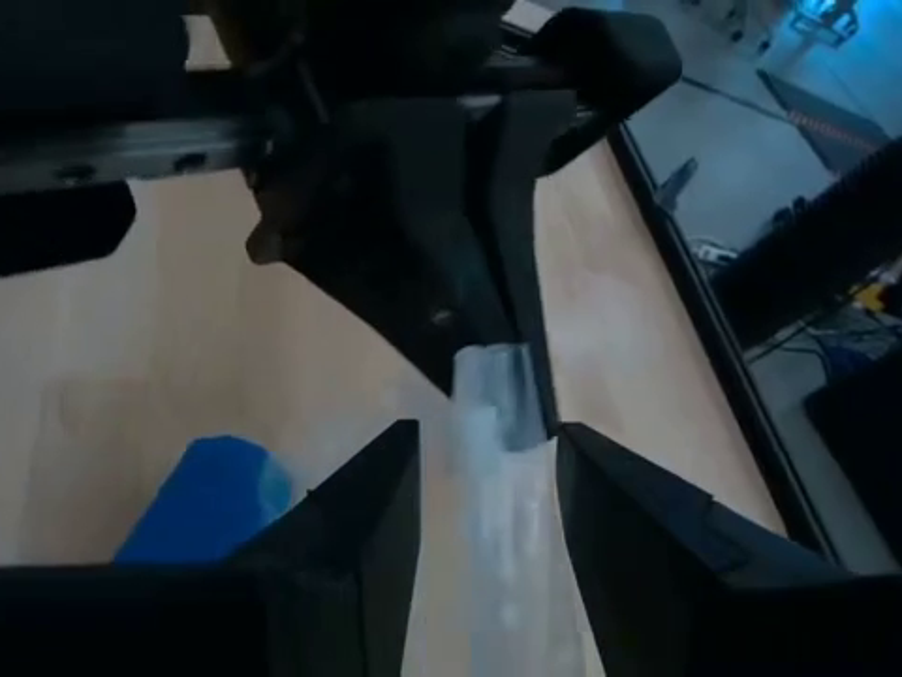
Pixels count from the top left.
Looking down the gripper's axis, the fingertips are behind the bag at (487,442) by 2 cm.
